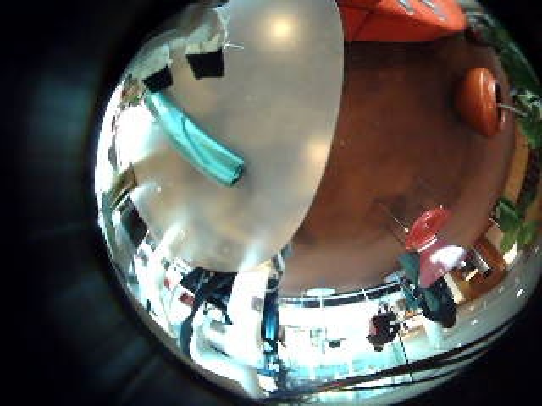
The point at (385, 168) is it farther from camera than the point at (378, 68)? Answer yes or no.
Yes.
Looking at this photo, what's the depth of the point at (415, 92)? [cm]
74.2 centimeters.
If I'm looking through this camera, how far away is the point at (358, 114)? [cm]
81.0 centimeters.
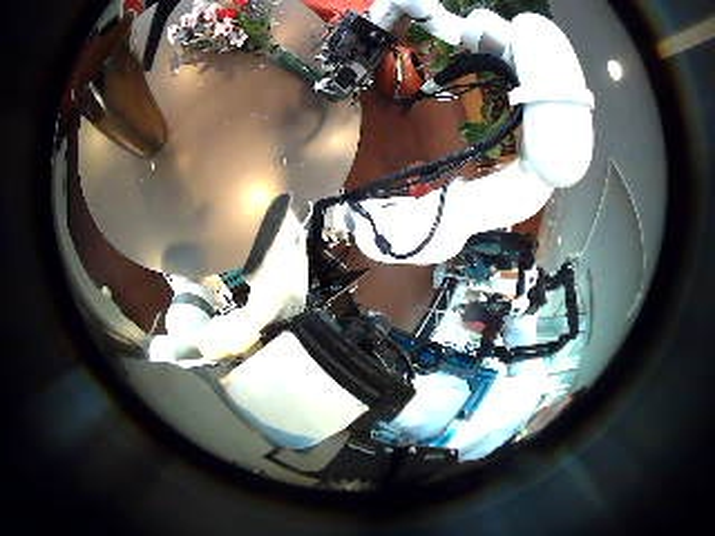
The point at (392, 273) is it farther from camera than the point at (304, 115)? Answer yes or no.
Yes.
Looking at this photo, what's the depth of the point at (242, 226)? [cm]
31.5 centimeters.
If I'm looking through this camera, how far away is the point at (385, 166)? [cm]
185.7 centimeters.
